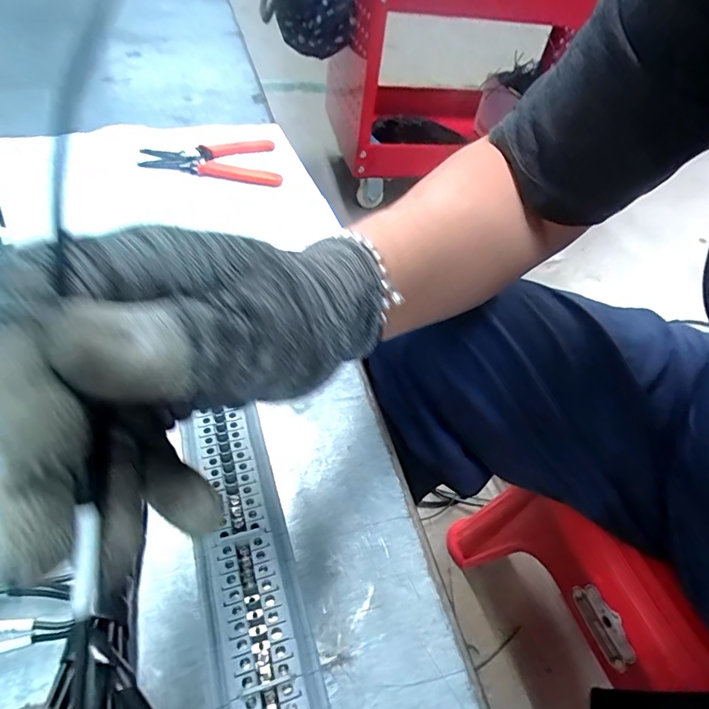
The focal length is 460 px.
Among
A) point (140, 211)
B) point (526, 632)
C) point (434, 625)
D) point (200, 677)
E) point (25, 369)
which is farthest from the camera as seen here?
point (526, 632)

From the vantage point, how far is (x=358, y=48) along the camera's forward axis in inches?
44.85

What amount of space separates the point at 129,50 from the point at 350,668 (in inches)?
34.41

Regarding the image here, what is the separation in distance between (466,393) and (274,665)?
235 mm

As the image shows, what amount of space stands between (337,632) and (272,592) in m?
0.056

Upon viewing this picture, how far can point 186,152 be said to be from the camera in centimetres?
52.5

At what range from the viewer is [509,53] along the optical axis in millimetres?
2086

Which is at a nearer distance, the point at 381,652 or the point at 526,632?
the point at 381,652

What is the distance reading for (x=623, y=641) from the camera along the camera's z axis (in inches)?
16.05

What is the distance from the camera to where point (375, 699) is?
0.691 ft

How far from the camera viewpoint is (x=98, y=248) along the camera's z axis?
115mm

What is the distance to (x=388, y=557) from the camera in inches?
10.02

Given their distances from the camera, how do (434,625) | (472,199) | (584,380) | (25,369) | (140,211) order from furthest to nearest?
(140,211) → (584,380) → (472,199) → (434,625) → (25,369)

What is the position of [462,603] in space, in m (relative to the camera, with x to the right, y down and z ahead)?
(0.154, 0.354, 0.658)

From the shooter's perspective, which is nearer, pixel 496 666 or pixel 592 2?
pixel 496 666

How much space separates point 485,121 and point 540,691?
1.357 m

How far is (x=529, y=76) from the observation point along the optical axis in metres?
1.351

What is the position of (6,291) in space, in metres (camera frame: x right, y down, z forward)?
(-0.072, -0.013, 0.096)

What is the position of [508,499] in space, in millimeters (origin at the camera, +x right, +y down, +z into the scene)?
(192, 180, 575)

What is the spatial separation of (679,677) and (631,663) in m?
0.049

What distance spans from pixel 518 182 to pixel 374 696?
0.913ft

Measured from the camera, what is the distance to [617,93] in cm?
21.8
